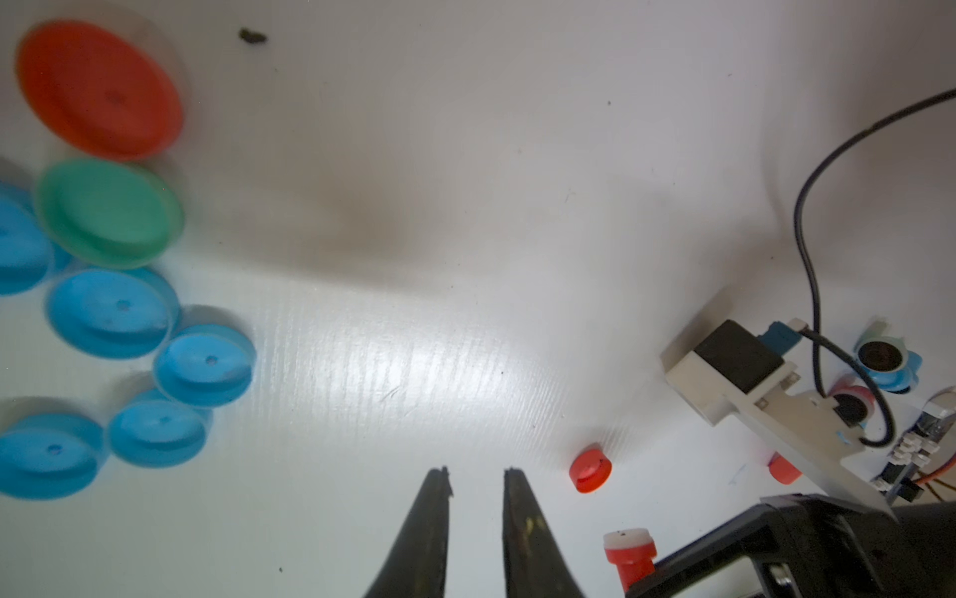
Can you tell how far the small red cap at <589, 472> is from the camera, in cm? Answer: 20.3 centimeters.
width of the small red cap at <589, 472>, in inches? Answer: 1.0 inches.
